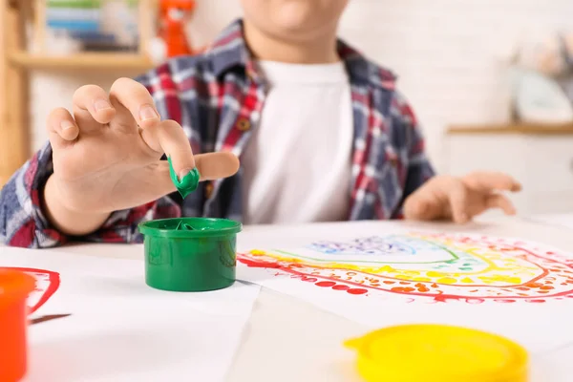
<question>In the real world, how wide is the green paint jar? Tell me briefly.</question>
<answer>58 mm or so.</answer>
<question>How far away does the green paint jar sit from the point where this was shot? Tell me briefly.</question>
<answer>Looks like 591 mm.</answer>
